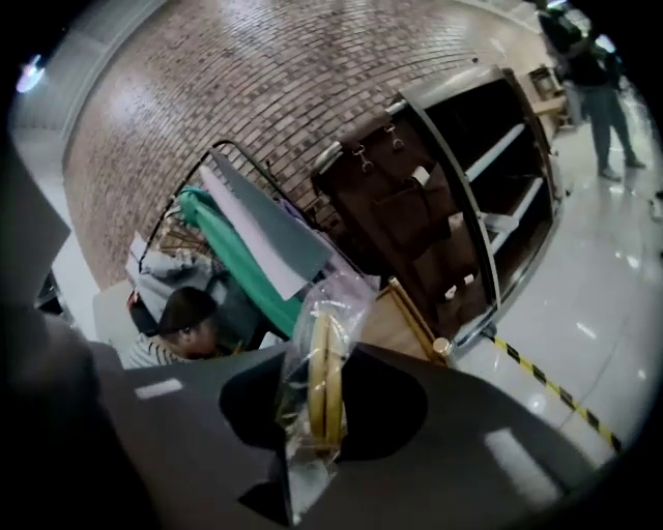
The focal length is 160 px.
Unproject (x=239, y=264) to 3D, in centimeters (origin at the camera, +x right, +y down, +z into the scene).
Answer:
(-28.5, 0.0, 44.6)

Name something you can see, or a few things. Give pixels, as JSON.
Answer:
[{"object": "bagged slipper", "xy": [323, 383]}]

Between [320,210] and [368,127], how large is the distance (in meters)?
0.56

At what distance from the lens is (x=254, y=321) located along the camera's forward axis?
2.802 ft

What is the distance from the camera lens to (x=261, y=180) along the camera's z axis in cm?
75.4

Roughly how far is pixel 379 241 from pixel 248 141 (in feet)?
2.93

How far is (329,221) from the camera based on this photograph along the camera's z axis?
0.85 m

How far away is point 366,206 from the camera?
0.39 meters

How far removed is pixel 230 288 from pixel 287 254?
2.121 feet

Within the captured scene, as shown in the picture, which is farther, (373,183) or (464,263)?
(464,263)

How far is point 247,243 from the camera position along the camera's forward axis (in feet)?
1.34

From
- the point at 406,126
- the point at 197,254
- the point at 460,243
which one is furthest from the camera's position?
the point at 197,254

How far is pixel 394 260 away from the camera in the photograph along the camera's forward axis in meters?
0.44

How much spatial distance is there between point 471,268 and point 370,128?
0.52 m

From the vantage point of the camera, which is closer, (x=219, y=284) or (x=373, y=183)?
(x=373, y=183)

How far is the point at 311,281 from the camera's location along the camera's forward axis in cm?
43.9

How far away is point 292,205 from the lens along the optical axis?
1.944 feet

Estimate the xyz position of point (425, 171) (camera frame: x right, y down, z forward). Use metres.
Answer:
(0.217, -0.217, 0.300)
